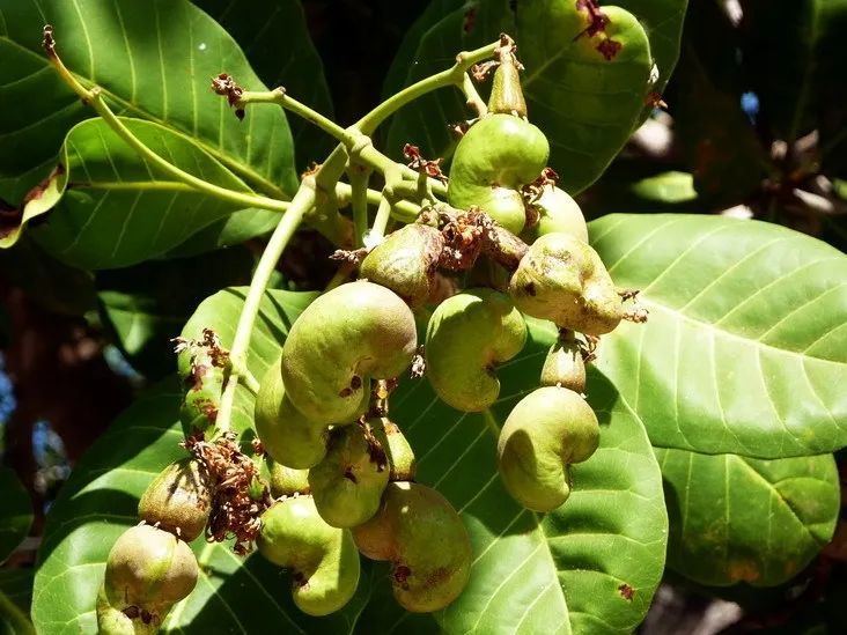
* **the green leaf near x=532, y=544 range from camera:** 50.3 cm
* **estimated depth of the hanging fruit cluster near x=358, y=379:** 40.6 cm
* **the large green leaf near x=116, y=512 distance to camera:** 51.2 cm
* **closer to camera (pixel x=827, y=66 vs pixel x=341, y=366):** pixel x=341, y=366
* **spatial distance the hanging fruit cluster near x=358, y=379 to the large green leaf near x=116, y=512:** 13.5 cm
